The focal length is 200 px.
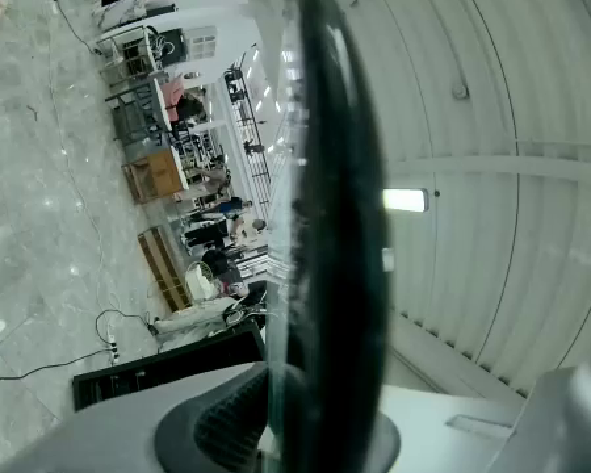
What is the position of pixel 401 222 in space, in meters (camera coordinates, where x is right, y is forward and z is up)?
(1.203, 2.195, 0.178)

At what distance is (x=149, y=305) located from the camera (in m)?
1.706

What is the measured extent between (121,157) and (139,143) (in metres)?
0.447

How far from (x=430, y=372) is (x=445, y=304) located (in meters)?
0.801

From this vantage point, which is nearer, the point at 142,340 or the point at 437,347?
the point at 142,340

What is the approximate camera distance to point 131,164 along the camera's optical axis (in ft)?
7.019

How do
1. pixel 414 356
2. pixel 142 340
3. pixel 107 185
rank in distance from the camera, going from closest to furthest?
pixel 142 340 → pixel 107 185 → pixel 414 356

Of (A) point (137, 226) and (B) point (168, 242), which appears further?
(B) point (168, 242)

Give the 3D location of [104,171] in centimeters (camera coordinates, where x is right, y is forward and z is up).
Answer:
(-204.6, 157.6, 81.8)

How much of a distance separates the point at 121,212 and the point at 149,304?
112.6 centimetres

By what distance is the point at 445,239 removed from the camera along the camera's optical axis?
1.717 m

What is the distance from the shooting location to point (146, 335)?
55.13 inches

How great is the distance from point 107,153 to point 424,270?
12.835ft

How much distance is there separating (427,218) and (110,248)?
120.08 inches

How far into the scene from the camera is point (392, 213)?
2282mm

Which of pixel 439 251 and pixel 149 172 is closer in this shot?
pixel 439 251

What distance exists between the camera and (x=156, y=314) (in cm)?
180.0

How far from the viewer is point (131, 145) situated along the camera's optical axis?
2346mm

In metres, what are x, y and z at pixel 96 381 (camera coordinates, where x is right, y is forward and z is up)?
(-0.956, 0.504, -0.682)

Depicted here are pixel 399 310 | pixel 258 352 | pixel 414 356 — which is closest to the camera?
pixel 258 352

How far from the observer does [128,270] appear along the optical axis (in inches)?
61.06

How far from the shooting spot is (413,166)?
1836mm

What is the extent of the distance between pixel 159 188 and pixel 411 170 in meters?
3.023
